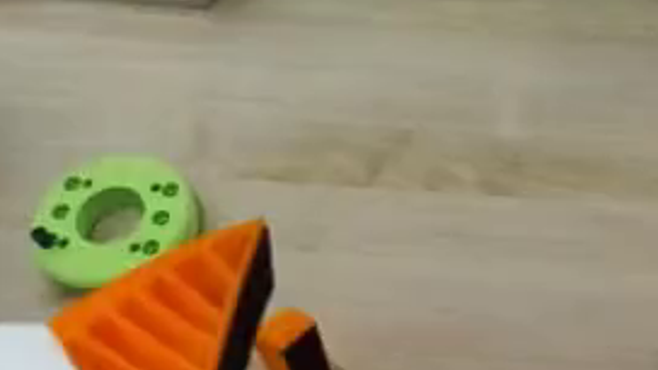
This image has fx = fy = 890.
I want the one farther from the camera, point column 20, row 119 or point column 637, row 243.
point column 20, row 119

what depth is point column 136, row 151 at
566mm

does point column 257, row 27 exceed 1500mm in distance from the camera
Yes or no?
no

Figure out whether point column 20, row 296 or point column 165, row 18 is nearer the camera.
point column 20, row 296

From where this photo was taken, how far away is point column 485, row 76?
564mm

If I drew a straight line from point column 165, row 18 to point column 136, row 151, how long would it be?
115mm

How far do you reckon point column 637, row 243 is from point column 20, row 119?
389mm

